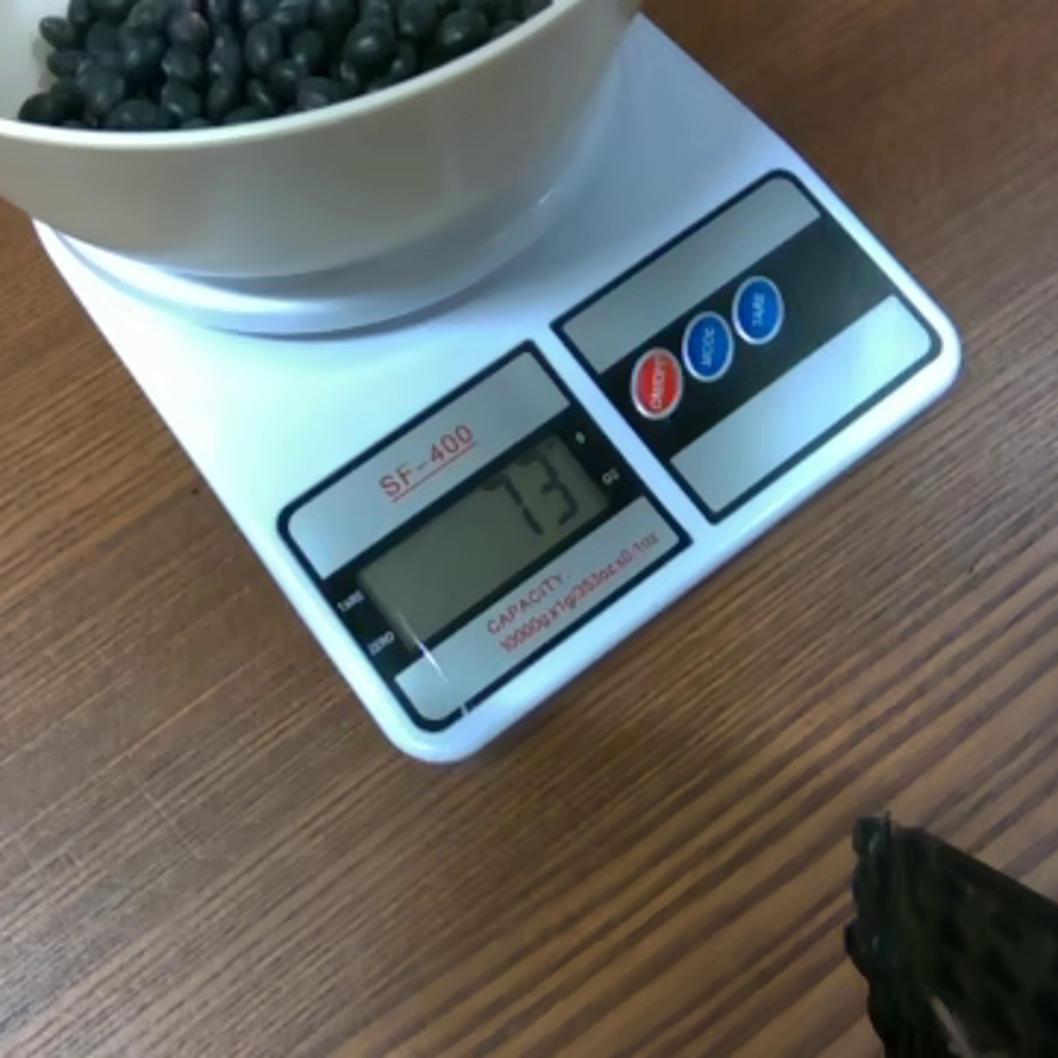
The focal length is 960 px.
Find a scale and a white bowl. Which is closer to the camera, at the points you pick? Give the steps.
Scale: at (495, 459), depth ≈ 20.1 cm
White bowl: at (286, 195), depth ≈ 14.4 cm
Comparison: 14.4 < 20.1
Closer: white bowl
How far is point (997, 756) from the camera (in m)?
0.20
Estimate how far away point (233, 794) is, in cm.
20.4
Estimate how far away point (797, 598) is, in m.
0.21
